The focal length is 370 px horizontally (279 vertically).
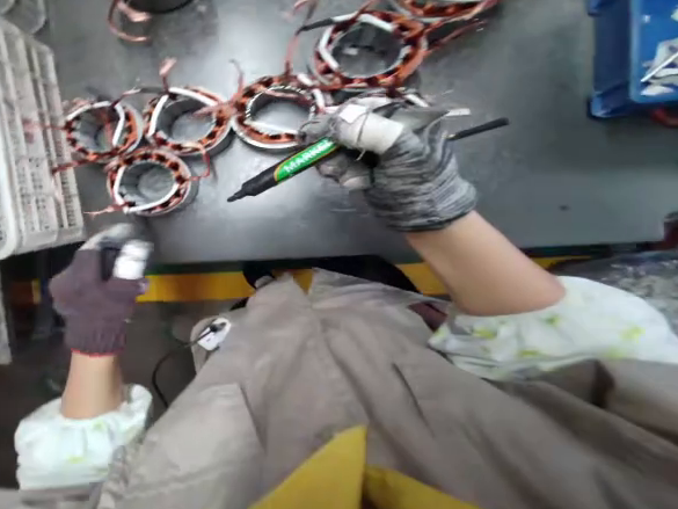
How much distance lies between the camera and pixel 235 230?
53.1 centimetres

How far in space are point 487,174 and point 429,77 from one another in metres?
0.177

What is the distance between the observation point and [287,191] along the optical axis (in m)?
0.528

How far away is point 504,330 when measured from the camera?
1.115 feet

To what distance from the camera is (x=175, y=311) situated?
1230 millimetres

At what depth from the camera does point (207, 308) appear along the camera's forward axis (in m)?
1.229

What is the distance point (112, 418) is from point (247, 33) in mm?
633

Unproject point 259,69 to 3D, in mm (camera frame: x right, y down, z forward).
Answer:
(-96, -349, 499)

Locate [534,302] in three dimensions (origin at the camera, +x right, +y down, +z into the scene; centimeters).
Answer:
(11.7, 3.8, 33.5)

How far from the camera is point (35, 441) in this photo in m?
0.273

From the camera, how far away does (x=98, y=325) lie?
0.278m

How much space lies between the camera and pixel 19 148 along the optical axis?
454 mm

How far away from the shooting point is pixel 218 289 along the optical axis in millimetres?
1228

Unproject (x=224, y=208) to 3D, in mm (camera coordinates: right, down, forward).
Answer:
(-151, -83, 516)
